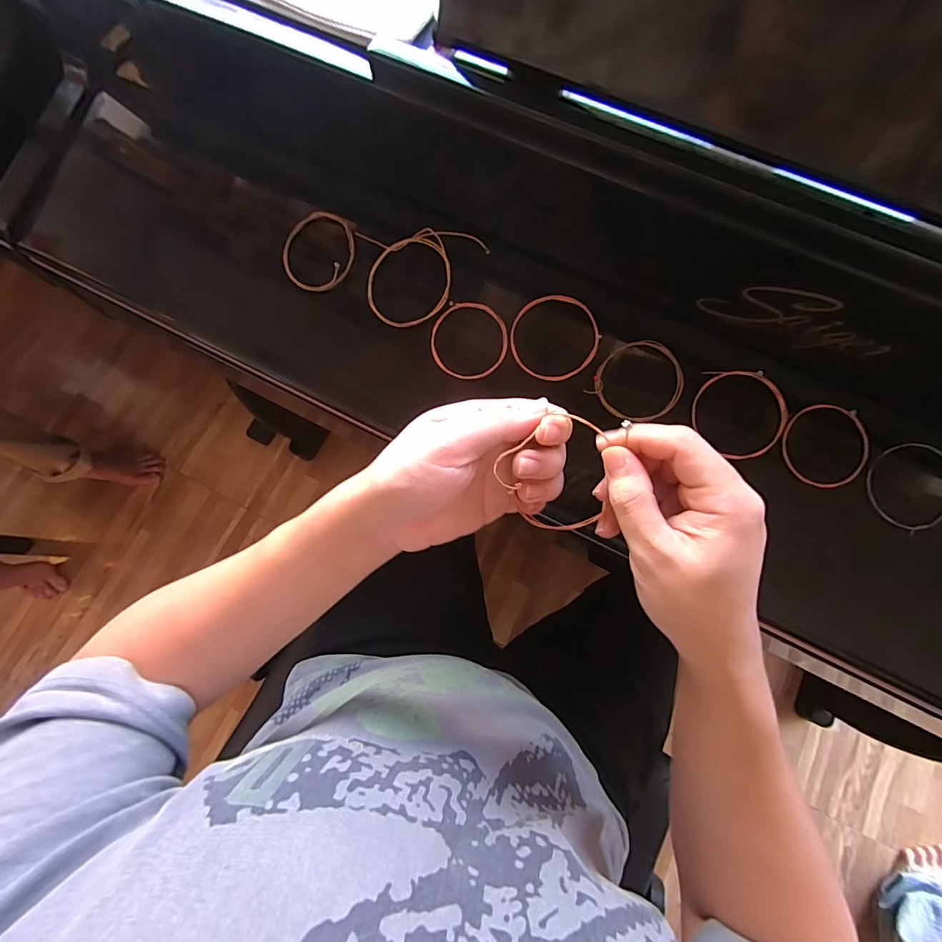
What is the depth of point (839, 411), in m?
0.333
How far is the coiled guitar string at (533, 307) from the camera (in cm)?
36.1
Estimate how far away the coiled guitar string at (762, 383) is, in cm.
34.2
